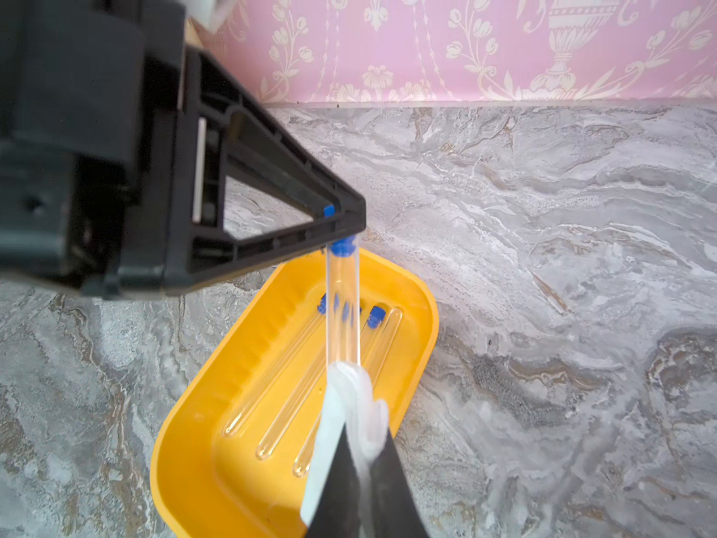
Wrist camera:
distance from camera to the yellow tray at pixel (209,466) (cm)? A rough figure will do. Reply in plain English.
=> The yellow tray at pixel (209,466) has a depth from the camera of 27 cm.
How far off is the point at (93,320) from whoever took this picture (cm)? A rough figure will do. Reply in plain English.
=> Looking through the camera, the point at (93,320) is about 37 cm away.
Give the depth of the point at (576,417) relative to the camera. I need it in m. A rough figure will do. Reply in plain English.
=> Along the camera's viewing axis, the point at (576,417) is 0.27 m out.
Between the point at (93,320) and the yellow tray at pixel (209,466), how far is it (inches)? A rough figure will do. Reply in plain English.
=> A string stretched from the yellow tray at pixel (209,466) to the point at (93,320) would measure 9 in.
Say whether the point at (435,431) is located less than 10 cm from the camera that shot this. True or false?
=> False.
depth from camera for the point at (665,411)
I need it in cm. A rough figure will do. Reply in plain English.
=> From the lens, the point at (665,411) is about 26 cm away.
